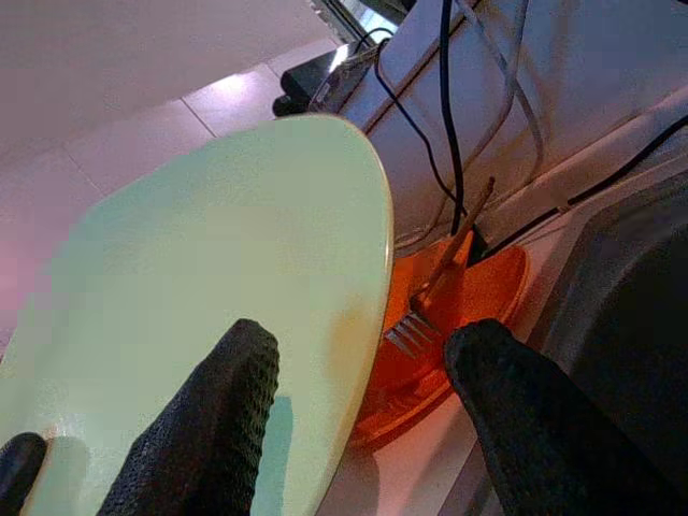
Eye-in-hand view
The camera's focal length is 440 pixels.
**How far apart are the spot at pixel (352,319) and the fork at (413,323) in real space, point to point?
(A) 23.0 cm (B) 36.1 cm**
(A)

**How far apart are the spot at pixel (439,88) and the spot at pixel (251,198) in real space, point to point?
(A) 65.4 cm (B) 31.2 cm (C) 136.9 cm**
(B)

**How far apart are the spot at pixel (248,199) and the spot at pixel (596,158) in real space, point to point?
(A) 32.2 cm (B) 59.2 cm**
(A)

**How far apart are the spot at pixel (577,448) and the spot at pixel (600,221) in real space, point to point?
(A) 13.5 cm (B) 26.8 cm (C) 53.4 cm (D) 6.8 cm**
(B)

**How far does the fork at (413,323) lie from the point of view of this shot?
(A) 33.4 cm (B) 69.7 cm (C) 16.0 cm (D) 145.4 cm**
(A)

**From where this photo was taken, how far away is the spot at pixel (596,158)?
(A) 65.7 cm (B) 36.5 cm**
(B)

